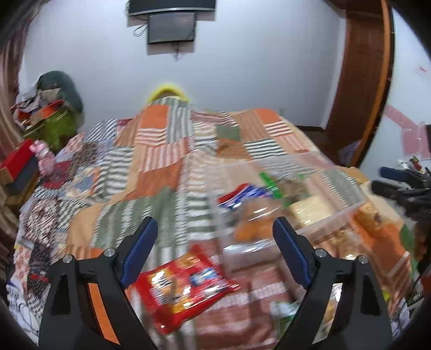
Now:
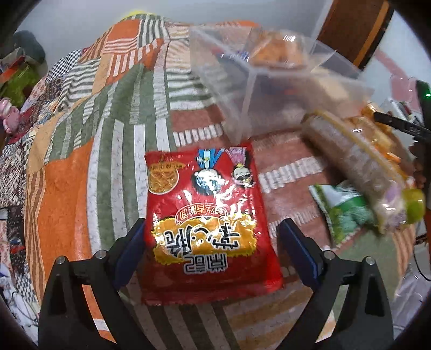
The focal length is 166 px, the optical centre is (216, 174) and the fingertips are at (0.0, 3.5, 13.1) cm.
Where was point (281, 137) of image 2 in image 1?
[260, 269]
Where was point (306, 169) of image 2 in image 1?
[273, 291]
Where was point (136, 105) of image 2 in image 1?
[164, 230]
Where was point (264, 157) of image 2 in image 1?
[245, 283]
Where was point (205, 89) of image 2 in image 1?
[214, 221]
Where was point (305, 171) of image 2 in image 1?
[272, 292]
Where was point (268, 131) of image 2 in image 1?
[251, 264]
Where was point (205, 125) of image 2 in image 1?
[210, 254]
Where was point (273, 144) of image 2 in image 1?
[253, 274]
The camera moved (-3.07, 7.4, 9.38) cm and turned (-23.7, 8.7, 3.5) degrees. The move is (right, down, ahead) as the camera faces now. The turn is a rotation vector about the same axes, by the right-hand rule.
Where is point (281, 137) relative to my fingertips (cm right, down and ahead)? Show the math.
Same point in image 1: (260, 269)
Lens distortion: too large to triangulate
Depth by eye ≈ 15.4 cm
Right of the camera ≈ 6.5 cm
Down from the camera ≈ -3.6 cm
Offset = (right, down, depth) - fingertips = (6.5, -3.6, 15.4) - (0.0, 3.5, 13.1) = (6.5, -7.1, 2.3) cm
If I closed now, would that point be between the fingertips? no
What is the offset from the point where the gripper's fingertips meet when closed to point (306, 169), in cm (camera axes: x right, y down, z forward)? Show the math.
Same point in image 1: (273, 291)
Lens distortion: too large to triangulate
Depth by eye ≈ 13.6 cm
Right of the camera ≈ 8.3 cm
Down from the camera ≈ -0.4 cm
Offset = (right, down, depth) - fingertips = (8.3, -0.4, 13.6) - (0.0, 3.5, 13.1) = (8.3, -3.9, 0.5) cm
If I closed now, would that point be between the fingertips? no
